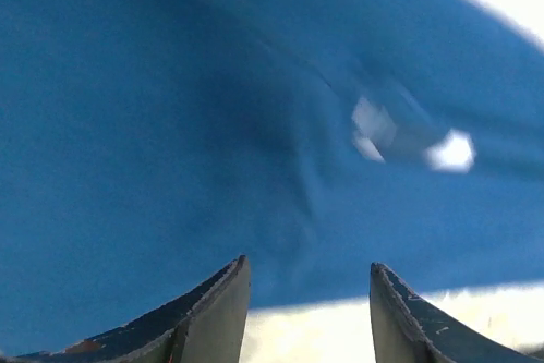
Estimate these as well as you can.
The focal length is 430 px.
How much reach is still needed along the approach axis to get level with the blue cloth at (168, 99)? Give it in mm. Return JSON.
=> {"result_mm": 73}
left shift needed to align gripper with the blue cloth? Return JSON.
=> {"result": true}
